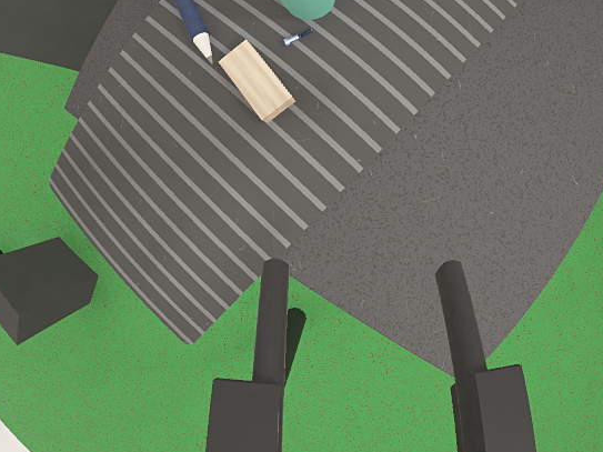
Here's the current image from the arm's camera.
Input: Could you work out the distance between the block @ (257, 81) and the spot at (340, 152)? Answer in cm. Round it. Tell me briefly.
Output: Measured in 3D, the distance from the block @ (257, 81) to the spot at (340, 152) is 9 cm.
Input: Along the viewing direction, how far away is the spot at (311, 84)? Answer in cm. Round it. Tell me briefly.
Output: The spot at (311, 84) lies at roughly 27 cm from the camera.
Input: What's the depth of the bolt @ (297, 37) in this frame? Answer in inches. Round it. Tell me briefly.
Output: In this image, the depth of the bolt @ (297, 37) is roughly 10 in.
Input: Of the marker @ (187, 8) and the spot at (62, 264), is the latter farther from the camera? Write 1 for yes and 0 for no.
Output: 1
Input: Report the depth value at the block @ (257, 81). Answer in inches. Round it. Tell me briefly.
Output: From the lens, the block @ (257, 81) is about 10 in away.
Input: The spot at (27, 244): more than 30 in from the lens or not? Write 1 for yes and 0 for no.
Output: 1
